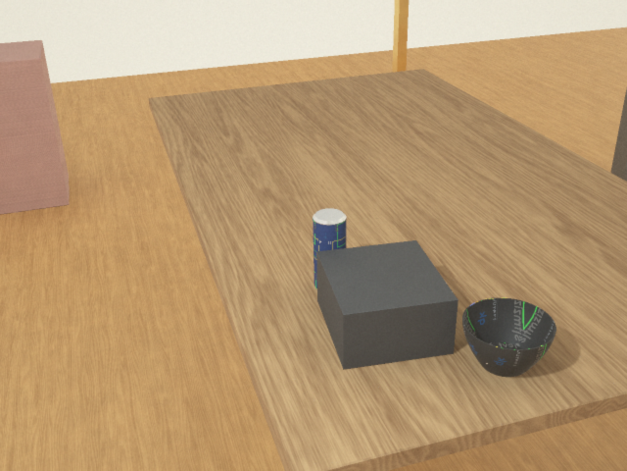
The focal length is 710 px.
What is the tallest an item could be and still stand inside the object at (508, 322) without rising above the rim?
0.060 metres.
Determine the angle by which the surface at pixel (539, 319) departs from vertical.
14 deg.
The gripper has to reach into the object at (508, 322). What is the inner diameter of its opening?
0.121 metres.
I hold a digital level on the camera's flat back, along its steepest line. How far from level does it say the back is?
62 deg.
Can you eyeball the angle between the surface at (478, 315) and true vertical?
18 deg.
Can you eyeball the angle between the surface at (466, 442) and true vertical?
0 deg.
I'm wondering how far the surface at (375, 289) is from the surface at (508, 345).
0.210 metres.
